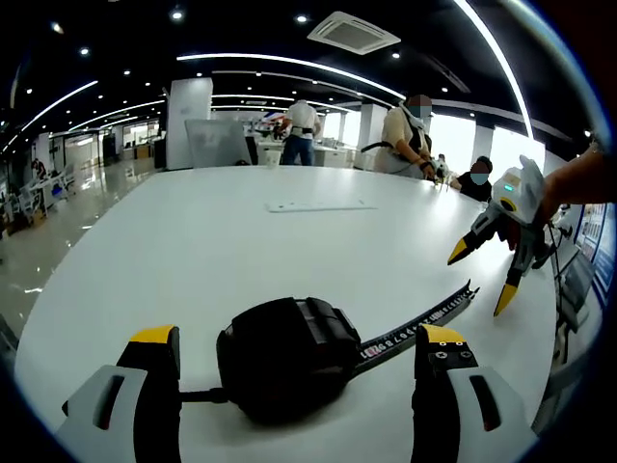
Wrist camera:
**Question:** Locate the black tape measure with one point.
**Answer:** (286, 360)

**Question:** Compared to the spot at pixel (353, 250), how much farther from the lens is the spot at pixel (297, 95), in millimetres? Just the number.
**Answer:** 5039

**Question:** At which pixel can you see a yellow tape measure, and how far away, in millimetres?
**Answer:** Not in frame.

